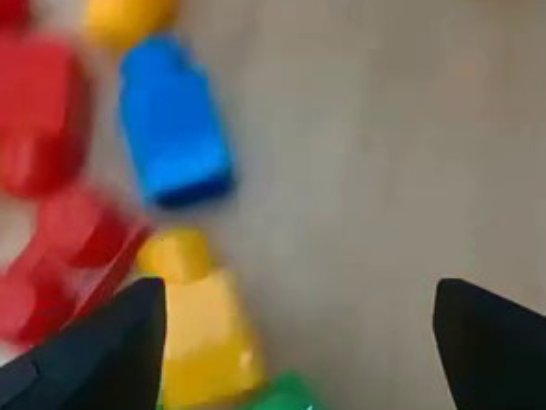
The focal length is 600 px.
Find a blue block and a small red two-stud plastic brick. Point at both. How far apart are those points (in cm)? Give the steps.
Blue block: at (173, 130), depth ≈ 20.3 cm
Small red two-stud plastic brick: at (34, 76), depth ≈ 20.9 cm
Offset in the image plane ≈ 5.3 cm
Depth offset = 20.9 - 20.3 = 0.6 cm
Straight-line distance = √(offset in the image plane² + depth offset²) = √(5.3² + 0.6²) = 5.3 cm
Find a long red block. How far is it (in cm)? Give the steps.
Pixel: (71, 268)
Edges: (6, 343), (112, 202)
Size in the image = √((112 - 6)² + (343 - 202)²) = 176 px
Physical size ≈ 5.5 cm
Distance from the camera = focal length · physical size / size in the image = 600 · 5.5 / 176 = 18.8 cm
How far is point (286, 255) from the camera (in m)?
0.224
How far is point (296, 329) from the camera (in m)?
0.218
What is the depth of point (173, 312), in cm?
19.0
